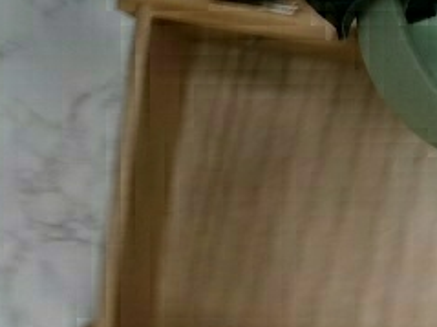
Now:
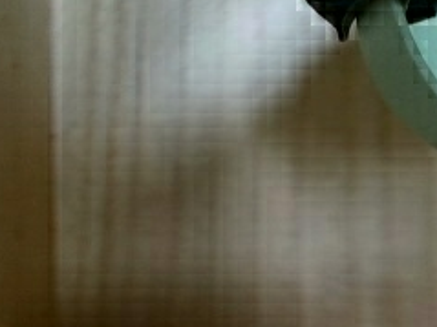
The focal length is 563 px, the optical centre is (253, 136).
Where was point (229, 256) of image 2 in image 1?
[261, 321]
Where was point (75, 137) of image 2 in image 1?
[179, 218]
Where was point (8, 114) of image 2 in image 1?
[133, 225]
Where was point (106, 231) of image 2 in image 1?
[187, 283]
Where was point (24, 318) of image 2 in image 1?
out of view
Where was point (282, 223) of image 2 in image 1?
[301, 309]
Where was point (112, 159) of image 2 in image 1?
[199, 238]
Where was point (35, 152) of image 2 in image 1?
[150, 233]
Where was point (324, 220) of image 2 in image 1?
[331, 315]
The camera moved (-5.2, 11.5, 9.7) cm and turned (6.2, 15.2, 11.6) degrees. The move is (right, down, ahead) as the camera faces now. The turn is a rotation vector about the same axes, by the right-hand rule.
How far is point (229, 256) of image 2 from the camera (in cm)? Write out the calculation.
Same point in image 1: (261, 321)
Lens distortion: small
Corrected for the turn = (261, 321) rotated by (-6.2, -15.2, -11.6) degrees = (153, 406)
Disparity in y = 406 - 256 = 150 px
Pixels from centre = 406 - 136 = 270 px
Depth = (focal length · move down - pixels from centre · move ahead) / disparity = (563 · 11.5 - 270 · 9.7) / 150 = (6474.5 - 2619) / 150 = 3855.5 / 150 = 25.7 cm
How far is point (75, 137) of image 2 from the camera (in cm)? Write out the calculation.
Same point in image 1: (179, 218)
Lens distortion: small
Corrected for the turn = (179, 218) rotated by (-6.2, -15.2, -11.6) degrees = (42, 320)
Disparity in y = 320 - 137 = 183 px
Pixels from centre = 320 - 136 = 184 px
Depth = (focal length · move down - pixels from centre · move ahead) / disparity = (563 · 11.5 - 184 · 9.7) / 183 = (6474.5 - 1784.8) / 183 = 4689.7 / 183 = 25.6 cm
